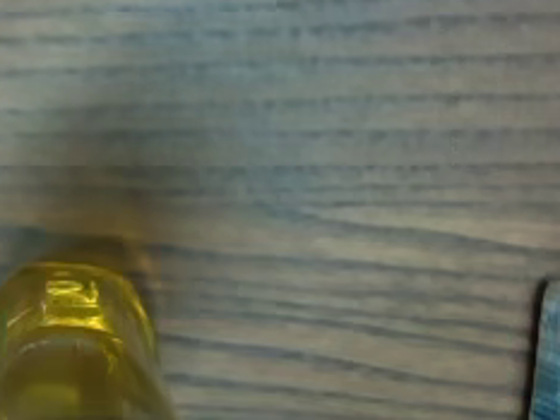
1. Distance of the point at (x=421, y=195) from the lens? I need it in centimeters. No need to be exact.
Maybe 20 cm.
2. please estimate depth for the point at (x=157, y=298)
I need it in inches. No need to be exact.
8 in.
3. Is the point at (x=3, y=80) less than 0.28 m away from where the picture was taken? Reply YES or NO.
YES
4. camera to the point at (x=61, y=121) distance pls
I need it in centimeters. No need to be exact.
Roughly 19 cm from the viewpoint.
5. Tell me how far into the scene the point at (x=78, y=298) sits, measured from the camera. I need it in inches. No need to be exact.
The point at (x=78, y=298) sits about 7 in away.
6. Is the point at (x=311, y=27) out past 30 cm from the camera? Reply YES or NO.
NO
